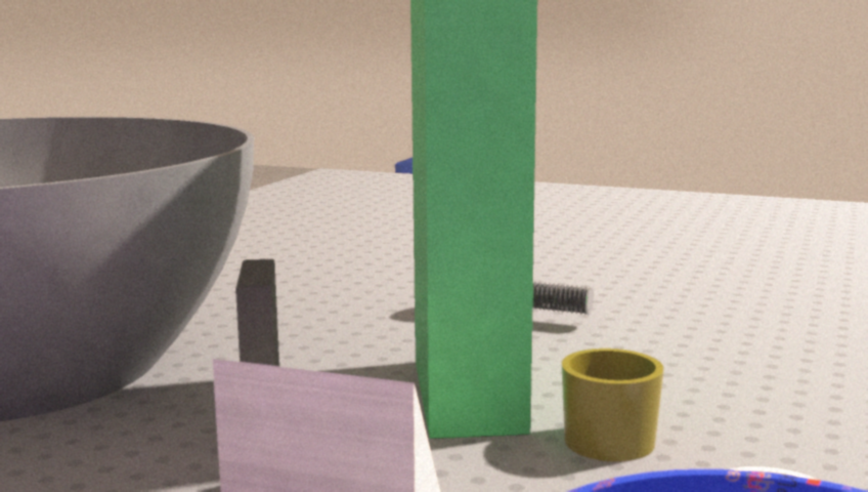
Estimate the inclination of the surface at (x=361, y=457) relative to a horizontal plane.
90°

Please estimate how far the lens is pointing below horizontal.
14°

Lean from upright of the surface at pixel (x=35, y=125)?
4°

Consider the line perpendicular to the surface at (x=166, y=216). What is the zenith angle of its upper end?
78°

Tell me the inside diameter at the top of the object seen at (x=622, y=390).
1.3 in

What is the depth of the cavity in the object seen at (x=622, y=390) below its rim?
1.1 in

